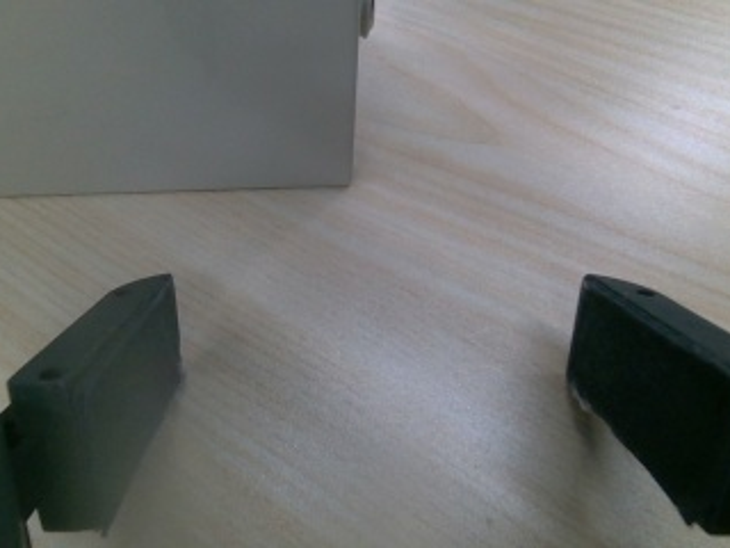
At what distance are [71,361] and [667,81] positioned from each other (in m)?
0.172

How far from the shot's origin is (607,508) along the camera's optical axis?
0.097m

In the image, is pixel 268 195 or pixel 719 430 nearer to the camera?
pixel 719 430

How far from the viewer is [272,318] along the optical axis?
0.365 feet

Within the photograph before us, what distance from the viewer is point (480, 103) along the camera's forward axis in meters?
0.146

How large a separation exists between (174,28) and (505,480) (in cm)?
11.0

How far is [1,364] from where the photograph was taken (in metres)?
0.102

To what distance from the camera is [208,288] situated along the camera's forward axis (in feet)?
0.373

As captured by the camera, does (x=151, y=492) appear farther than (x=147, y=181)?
No

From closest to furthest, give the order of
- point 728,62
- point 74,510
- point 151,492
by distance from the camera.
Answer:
1. point 74,510
2. point 151,492
3. point 728,62

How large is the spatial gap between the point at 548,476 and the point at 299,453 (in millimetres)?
49

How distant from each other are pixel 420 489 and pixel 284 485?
2.6cm

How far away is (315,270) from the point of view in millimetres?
117

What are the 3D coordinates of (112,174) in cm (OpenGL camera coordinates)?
(-6.4, 2.5, -12.1)

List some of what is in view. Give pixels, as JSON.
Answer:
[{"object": "rack panel", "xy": [96, 92]}]

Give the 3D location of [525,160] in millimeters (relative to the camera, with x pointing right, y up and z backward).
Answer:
(43, 30, -136)

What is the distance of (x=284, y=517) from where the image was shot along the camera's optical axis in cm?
9.2

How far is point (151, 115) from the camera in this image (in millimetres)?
109
